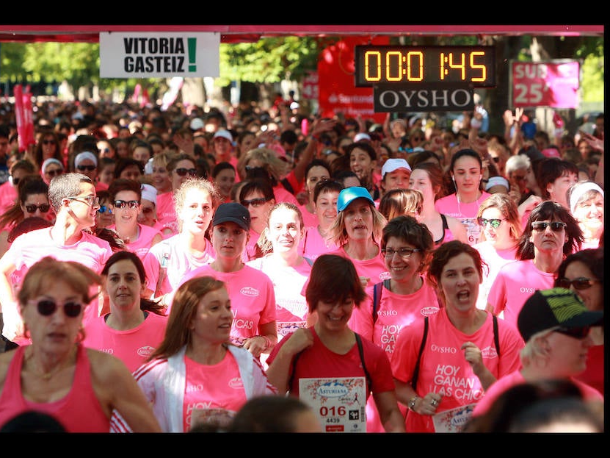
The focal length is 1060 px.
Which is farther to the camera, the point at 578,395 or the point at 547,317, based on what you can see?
the point at 547,317

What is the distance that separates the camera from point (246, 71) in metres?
30.4

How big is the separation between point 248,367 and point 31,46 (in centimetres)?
7397

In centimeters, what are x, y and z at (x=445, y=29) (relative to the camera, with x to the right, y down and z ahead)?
(113, -159, 847)

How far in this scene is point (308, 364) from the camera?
534cm

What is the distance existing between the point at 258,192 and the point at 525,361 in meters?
4.27

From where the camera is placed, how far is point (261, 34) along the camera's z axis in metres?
9.45

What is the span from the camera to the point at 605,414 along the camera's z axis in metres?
4.63

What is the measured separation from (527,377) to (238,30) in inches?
208

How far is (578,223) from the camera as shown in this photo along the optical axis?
7.19 metres

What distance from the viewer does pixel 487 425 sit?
3553 millimetres

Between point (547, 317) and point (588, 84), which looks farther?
point (588, 84)

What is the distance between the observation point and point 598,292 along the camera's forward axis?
531cm

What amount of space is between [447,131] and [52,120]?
18.0 m

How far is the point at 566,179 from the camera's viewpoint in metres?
8.94

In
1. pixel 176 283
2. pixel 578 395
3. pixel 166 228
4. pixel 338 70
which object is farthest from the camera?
pixel 338 70

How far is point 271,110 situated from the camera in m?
38.9

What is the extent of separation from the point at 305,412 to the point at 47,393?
1312 millimetres

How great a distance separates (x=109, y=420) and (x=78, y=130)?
1893 centimetres

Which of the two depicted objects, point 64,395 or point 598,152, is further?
point 598,152

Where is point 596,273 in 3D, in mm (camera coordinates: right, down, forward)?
(1473, 226, 5349)

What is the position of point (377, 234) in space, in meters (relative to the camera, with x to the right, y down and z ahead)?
(0.50, 0.04, 7.23)

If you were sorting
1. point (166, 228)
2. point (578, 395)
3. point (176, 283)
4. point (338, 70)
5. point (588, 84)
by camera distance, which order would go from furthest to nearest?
point (588, 84)
point (338, 70)
point (166, 228)
point (176, 283)
point (578, 395)
